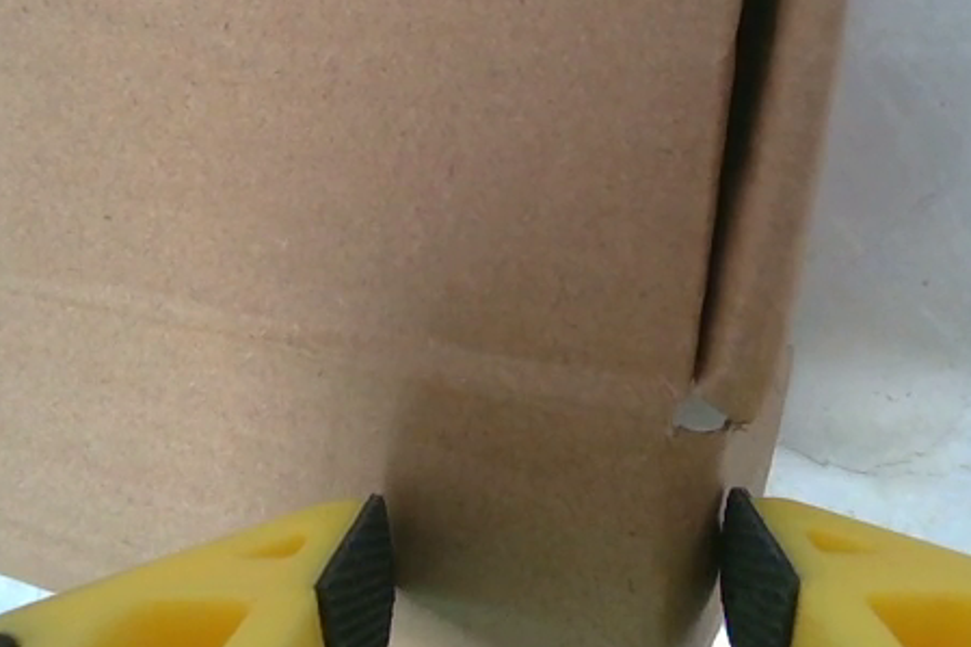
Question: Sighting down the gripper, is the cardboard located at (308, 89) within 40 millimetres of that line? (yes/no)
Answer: No

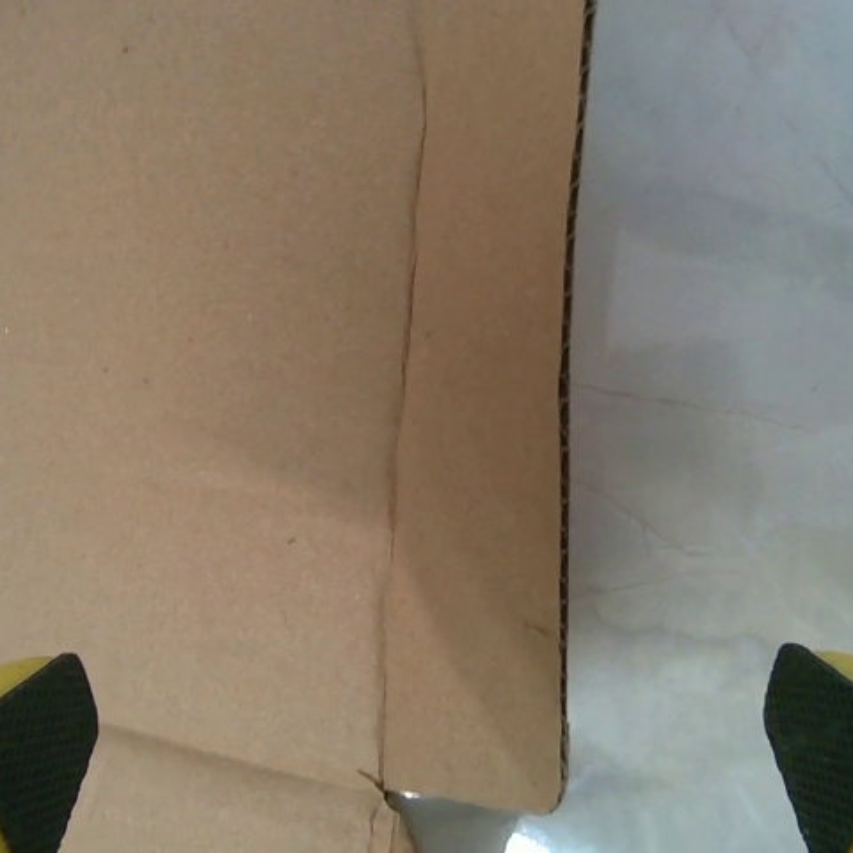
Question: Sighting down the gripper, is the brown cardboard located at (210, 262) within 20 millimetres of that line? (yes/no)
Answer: No

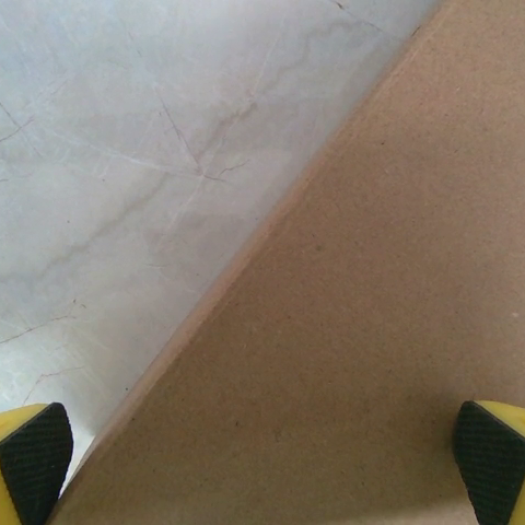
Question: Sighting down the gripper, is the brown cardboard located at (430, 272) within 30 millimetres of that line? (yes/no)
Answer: No

